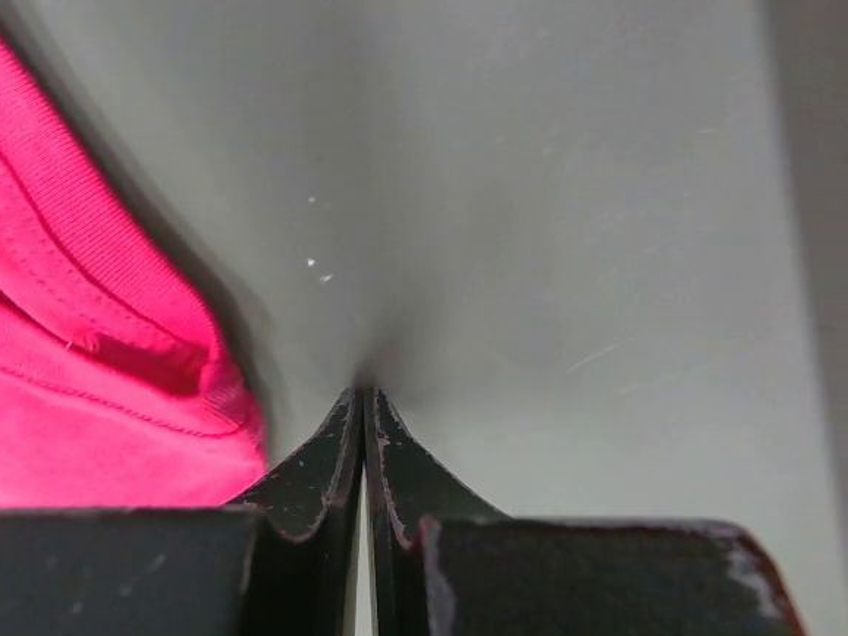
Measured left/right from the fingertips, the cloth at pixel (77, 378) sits 7.3cm left.
